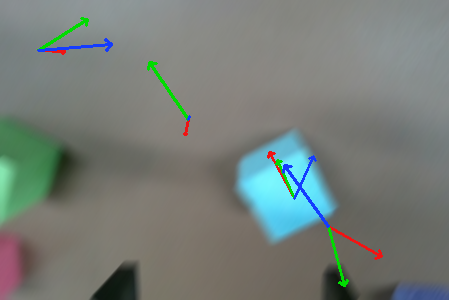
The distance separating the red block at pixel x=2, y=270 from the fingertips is 29.3 cm.
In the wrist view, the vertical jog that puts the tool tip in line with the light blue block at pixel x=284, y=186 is 3.6 cm up.
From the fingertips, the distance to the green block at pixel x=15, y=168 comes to 20.4 cm.
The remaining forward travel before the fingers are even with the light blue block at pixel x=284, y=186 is 9.1 cm.
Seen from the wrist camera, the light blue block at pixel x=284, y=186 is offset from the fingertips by 3.7 cm right.
